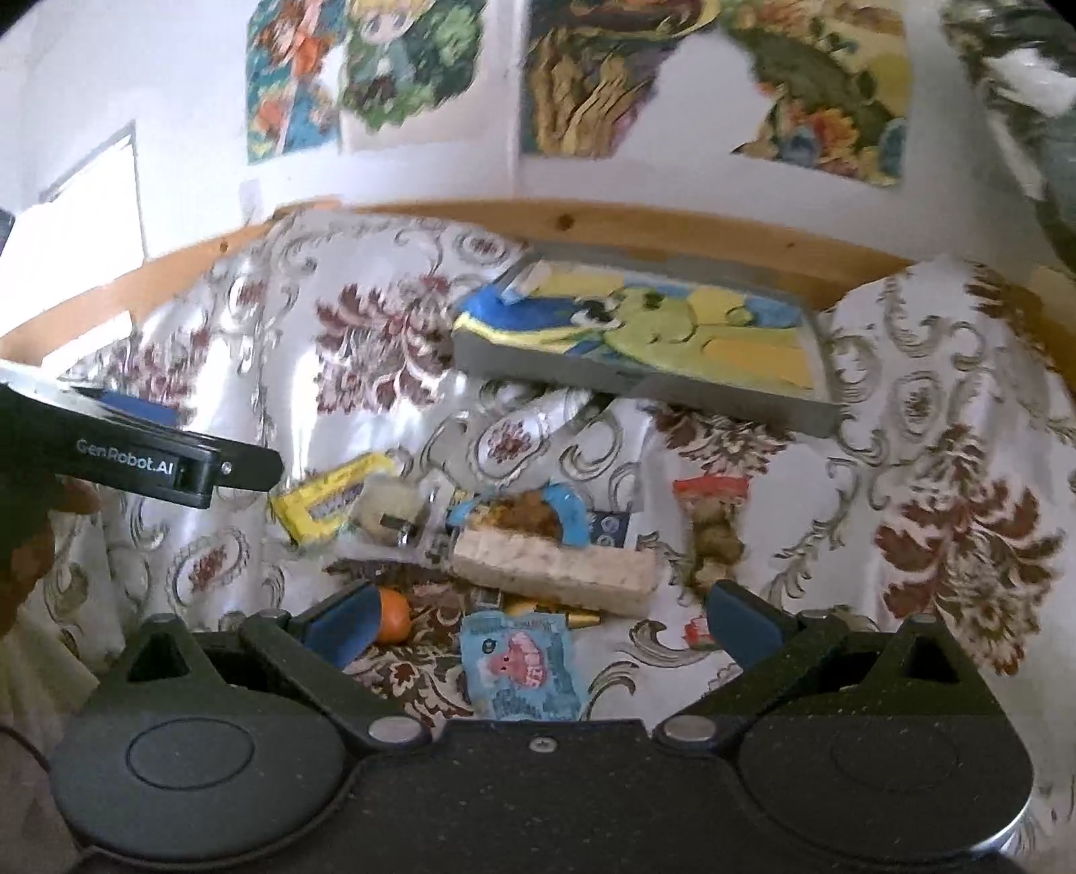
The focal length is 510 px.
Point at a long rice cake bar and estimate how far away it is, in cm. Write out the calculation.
Location: (592, 577)
Opposite edges: (451, 556), (656, 585)
Size in the image = √((656 − 451)² + (585 − 556)²) = 207 px
True size ≈ 13.0 cm
Depth = focal length × true size ÷ size in the image = 510 × 13.0 ÷ 207 = 32.0 cm
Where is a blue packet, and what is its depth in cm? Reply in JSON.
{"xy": [517, 659], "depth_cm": 26.3}
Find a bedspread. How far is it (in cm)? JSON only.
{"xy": [311, 344], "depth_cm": 43.9}
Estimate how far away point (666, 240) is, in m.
0.574
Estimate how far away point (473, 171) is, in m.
0.648
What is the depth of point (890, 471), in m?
0.343
